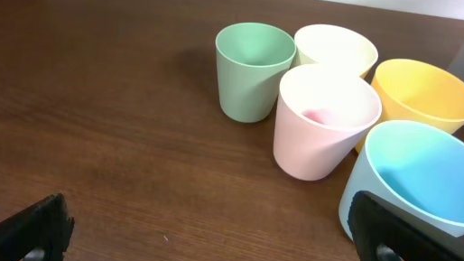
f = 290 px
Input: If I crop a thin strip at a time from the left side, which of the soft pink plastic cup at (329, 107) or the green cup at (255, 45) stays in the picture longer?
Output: The soft pink plastic cup.
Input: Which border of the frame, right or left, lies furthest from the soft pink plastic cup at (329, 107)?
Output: Left.
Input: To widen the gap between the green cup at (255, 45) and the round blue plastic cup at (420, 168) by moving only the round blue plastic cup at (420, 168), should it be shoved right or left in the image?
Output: Right.
